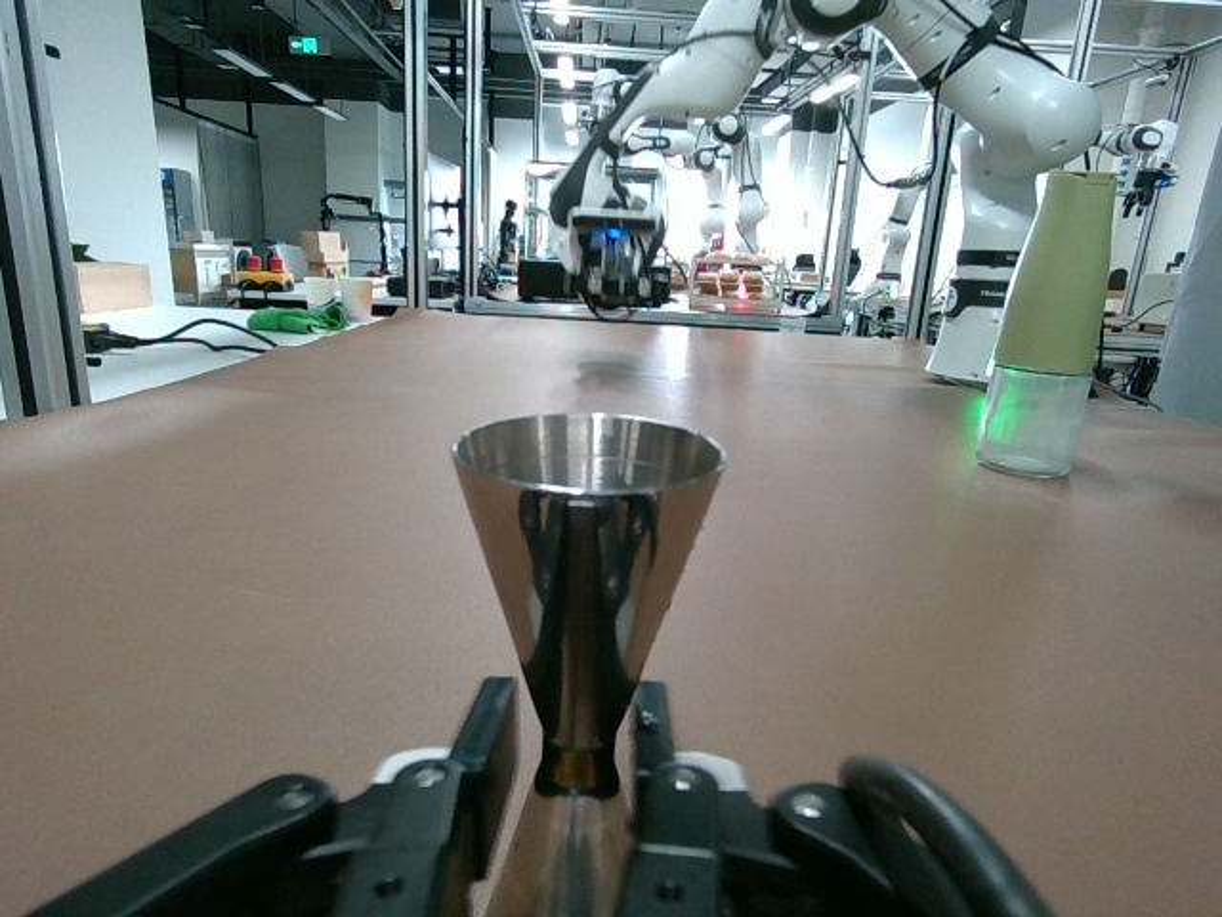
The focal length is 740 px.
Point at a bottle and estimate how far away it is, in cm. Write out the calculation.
Location: (1058, 291)
Opposite edges: (1023, 475), (1079, 172)
Apparent size = √((1079 − 1023)² + (475 − 172)²) = 308 px
Actual size ≈ 22.9 cm
Distance = focal length × actual size ÷ apparent size = 740 × 22.9 ÷ 308 = 55.0 cm
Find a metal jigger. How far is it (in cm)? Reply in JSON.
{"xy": [587, 505], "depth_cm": 10.7}
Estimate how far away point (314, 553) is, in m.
0.367
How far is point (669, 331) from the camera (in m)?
1.557
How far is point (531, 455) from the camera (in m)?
0.144
